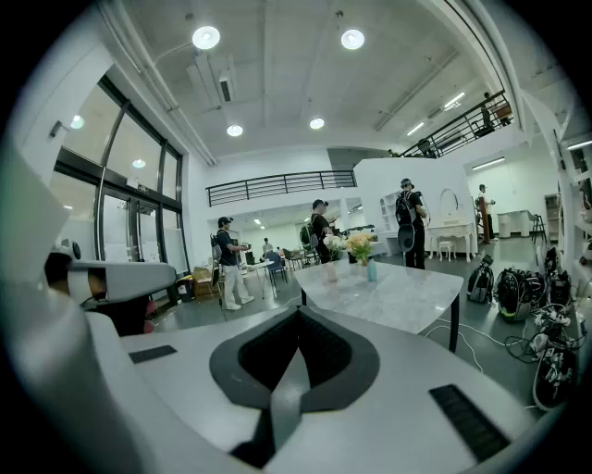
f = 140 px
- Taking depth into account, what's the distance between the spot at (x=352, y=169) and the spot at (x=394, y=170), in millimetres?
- roughly 2415 millimetres
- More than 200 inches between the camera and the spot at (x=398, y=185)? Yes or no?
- no
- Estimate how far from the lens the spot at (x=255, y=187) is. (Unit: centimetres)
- roughly 508.8 centimetres
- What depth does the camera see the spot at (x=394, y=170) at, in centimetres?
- roughly 349.2 centimetres
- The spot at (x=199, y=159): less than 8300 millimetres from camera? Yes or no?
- yes
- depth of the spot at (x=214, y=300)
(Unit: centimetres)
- roughly 290.2 centimetres
